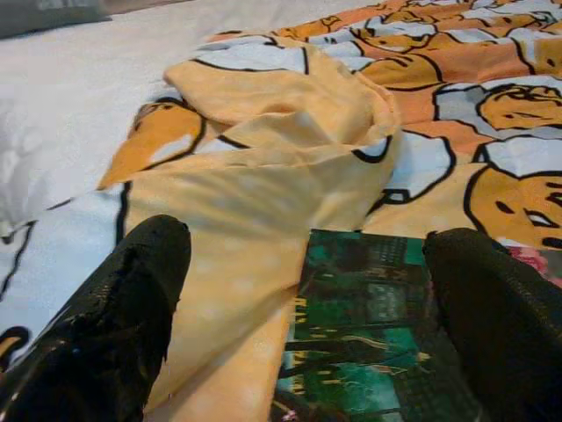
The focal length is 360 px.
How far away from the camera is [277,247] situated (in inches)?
9.48

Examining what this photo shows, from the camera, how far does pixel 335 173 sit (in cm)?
26.6

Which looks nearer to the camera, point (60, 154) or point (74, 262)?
point (74, 262)

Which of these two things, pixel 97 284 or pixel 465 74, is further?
pixel 465 74

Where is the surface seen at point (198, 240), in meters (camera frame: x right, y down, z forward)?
(-0.051, 0.021, 0.225)

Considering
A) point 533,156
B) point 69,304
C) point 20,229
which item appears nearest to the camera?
point 69,304

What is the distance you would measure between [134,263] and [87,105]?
58.6cm

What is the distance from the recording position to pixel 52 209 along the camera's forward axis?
0.239 meters

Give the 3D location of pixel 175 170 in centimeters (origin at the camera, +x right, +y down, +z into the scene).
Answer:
(-7.1, -2.5, 24.4)

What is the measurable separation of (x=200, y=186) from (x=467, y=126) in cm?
29.3

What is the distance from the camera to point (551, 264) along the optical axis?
0.723 ft

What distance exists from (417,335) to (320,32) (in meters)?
0.713

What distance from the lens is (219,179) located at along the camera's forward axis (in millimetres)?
244

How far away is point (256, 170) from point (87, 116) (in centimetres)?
39.4

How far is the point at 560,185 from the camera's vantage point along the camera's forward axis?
28.3cm

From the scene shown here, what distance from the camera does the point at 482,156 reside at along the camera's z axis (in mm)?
321

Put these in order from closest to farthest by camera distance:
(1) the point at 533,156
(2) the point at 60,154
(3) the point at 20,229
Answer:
(3) the point at 20,229
(1) the point at 533,156
(2) the point at 60,154

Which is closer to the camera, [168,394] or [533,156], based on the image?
[168,394]

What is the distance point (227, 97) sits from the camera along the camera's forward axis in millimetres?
354

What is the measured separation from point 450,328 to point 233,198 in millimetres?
174

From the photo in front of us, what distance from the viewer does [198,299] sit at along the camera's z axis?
8.12 inches

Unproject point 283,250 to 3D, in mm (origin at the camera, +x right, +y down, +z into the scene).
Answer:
(2, 29, 241)

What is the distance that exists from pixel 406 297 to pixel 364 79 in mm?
267
